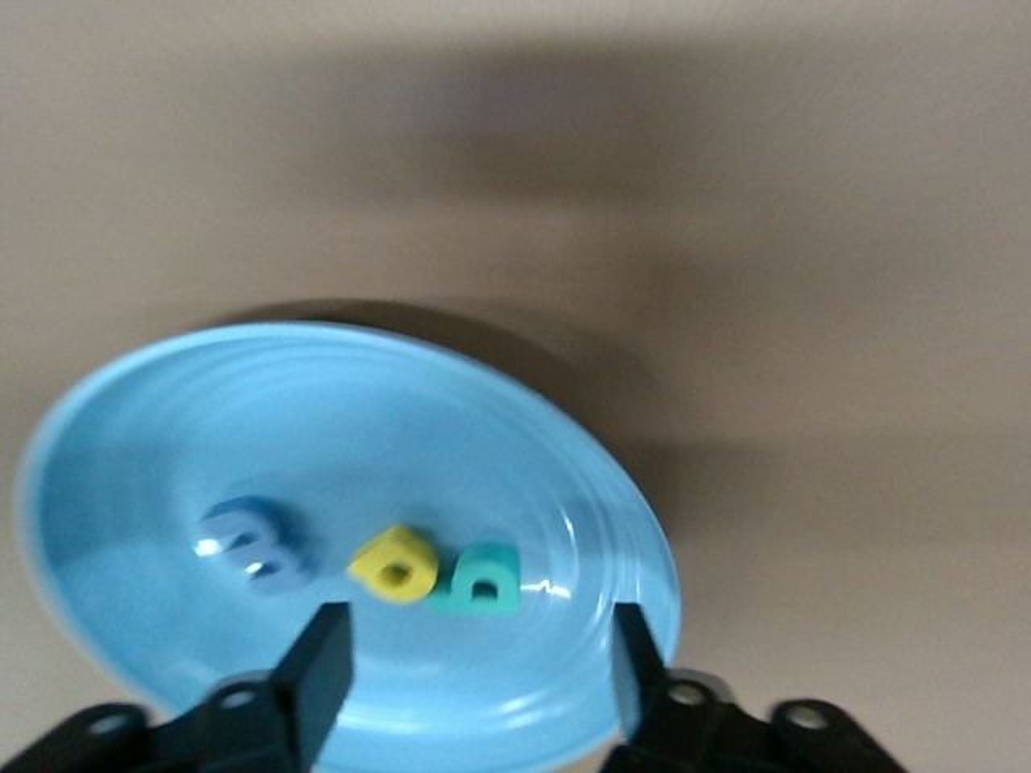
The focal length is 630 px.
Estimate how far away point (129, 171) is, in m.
0.150
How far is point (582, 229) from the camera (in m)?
0.149
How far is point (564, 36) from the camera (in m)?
0.129
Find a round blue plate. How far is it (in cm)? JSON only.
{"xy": [147, 419], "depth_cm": 17.7}
